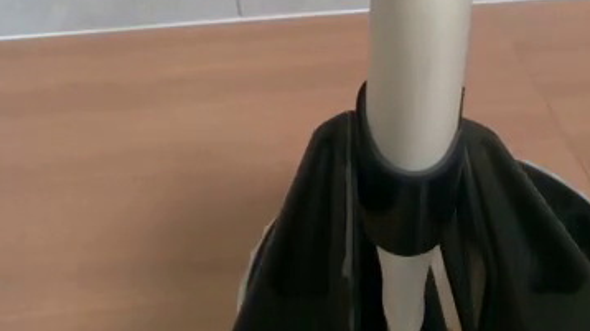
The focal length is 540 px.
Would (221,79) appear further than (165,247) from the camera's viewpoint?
Yes

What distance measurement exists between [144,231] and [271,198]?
103mm

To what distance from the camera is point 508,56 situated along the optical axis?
0.588 m

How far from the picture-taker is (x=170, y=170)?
48.9cm

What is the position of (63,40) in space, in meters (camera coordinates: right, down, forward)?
(-0.259, -0.142, 0.642)

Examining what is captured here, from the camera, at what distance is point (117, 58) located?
611 millimetres

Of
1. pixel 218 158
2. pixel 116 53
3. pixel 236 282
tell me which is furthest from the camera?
pixel 116 53

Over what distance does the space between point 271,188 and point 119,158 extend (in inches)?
5.62

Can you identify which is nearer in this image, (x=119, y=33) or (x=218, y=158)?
(x=218, y=158)

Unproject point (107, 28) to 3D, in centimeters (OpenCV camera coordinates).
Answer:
(-22.4, -16.6, 68.2)

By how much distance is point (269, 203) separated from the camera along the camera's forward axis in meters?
0.456

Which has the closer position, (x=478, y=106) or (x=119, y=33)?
(x=478, y=106)

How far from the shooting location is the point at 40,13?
663mm

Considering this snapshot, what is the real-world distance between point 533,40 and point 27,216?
1.820ft

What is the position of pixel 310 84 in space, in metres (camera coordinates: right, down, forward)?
(0.018, -0.084, 0.563)

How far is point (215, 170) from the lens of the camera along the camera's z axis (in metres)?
0.486

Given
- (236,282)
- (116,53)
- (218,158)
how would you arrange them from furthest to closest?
(116,53), (218,158), (236,282)

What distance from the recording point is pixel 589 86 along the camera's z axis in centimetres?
54.8

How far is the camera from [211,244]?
431 millimetres

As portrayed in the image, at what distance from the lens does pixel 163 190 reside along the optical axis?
1.557ft

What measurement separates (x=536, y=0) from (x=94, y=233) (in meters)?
0.598

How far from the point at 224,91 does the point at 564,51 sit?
0.391 metres

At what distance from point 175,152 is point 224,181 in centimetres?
6.2
